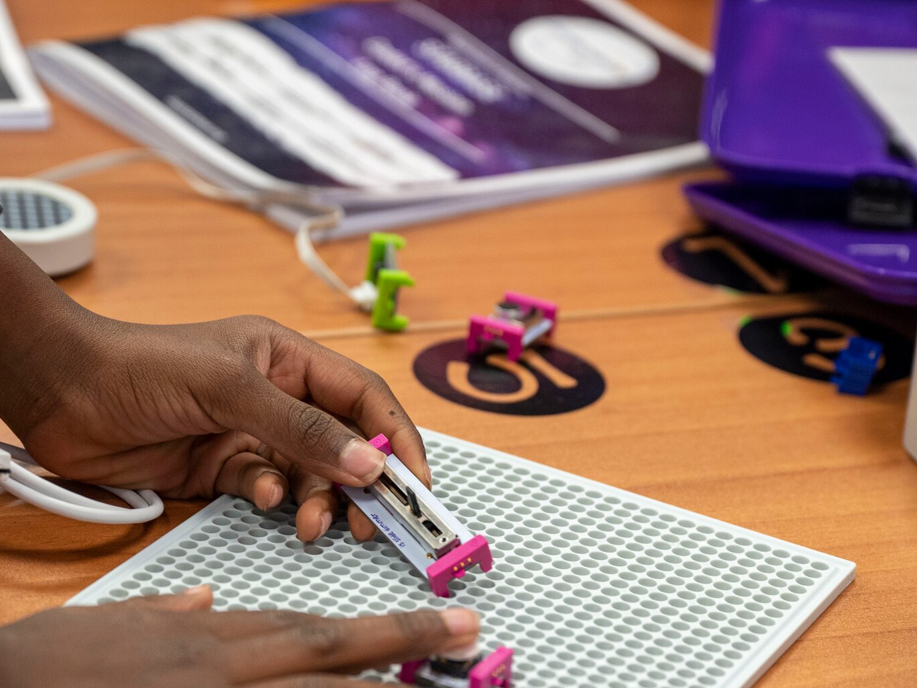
[request] Camera distance of the pink connector block at pixel (477, 678)?
A: 13in
B: 24in
C: 42in
[reply] B
